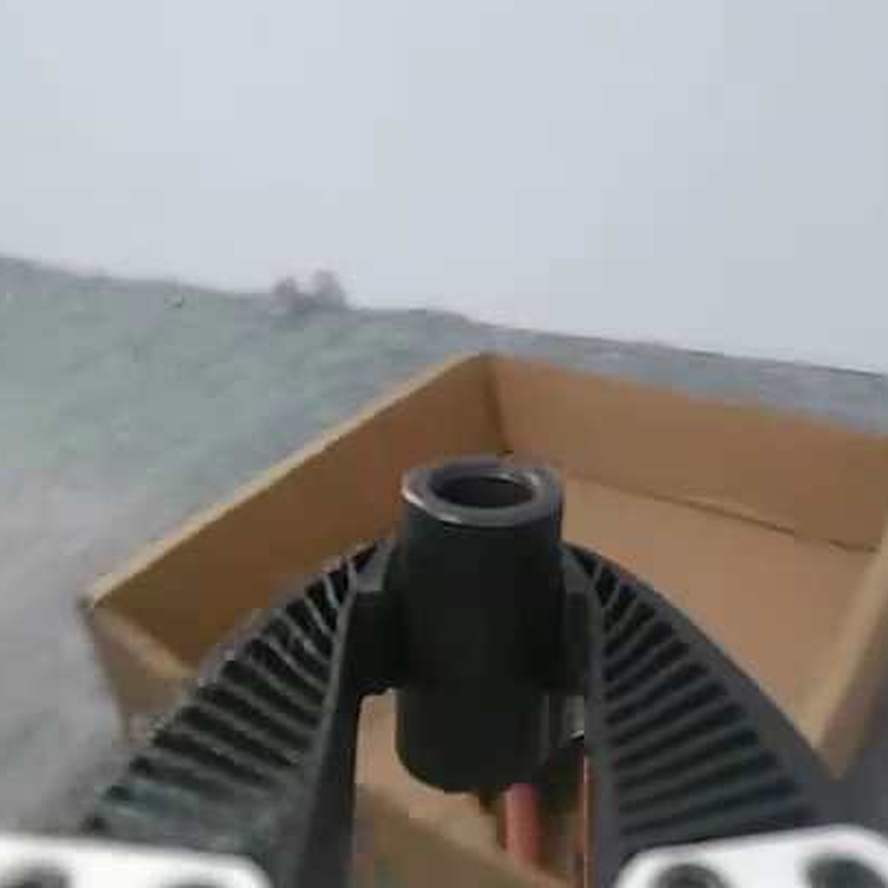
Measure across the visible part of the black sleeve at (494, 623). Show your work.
Real size ~ 2.0 cm
Endpoints: (392, 628), (564, 620)
Size in pixels = sqrt((564 - 392)**2 + (628 - 620)**2) = 172 px
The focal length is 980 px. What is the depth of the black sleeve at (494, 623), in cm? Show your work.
Distance from the camera = focal length * real size / size in pixels = 980 * 2.0 / 172 = 11.4 cm
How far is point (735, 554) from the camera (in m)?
0.27
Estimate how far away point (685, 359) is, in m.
0.39
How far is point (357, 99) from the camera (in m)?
0.42
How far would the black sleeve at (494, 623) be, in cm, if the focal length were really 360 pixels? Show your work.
Distance from the camera = focal length * real size / size in pixels = 360 * 2.0 / 172 = 4.2 cm
